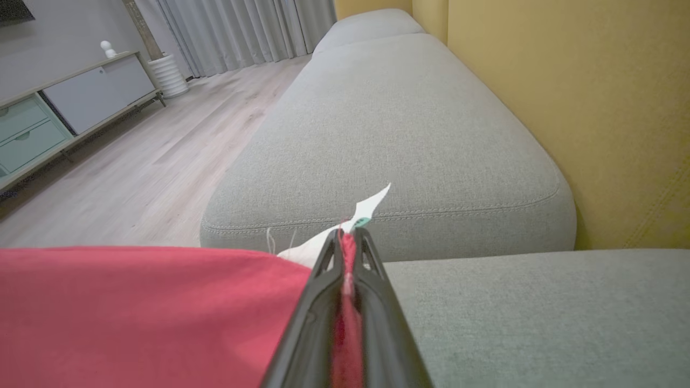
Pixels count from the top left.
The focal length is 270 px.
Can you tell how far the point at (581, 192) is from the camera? 0.347m, roughly.
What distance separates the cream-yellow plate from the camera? This photo doesn't show any cream-yellow plate.
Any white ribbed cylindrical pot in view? yep
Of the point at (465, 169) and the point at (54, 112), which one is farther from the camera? The point at (54, 112) sits farther back.
